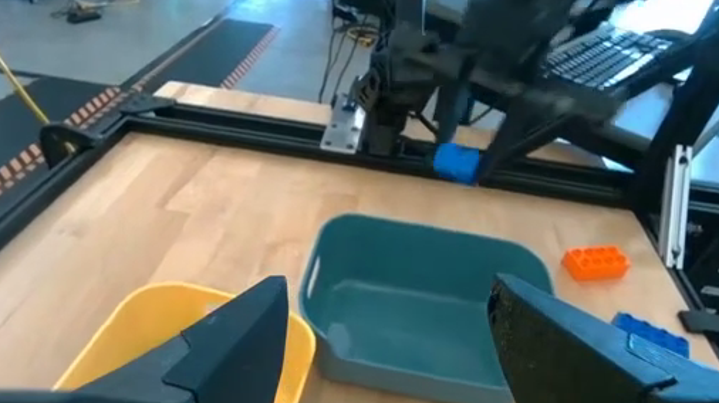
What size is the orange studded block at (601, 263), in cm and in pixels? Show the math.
Physical size ≈ 7.4 cm
Edges: (565, 266), (628, 261)
Apparent size = sqrt((628 - 565)^2 + (266 - 261)^2) = 63 px
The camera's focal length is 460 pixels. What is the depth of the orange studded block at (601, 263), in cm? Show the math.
Depth = focal length * physical size / apparent size = 460 * 7.4 / 63 = 54.0 cm
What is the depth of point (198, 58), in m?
3.074
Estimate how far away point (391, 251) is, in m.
0.449
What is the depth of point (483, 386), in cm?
34.0
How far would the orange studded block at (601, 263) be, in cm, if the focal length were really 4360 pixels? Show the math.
Depth = focal length * physical size / apparent size = 4360 * 7.4 / 63 = 512.1 cm
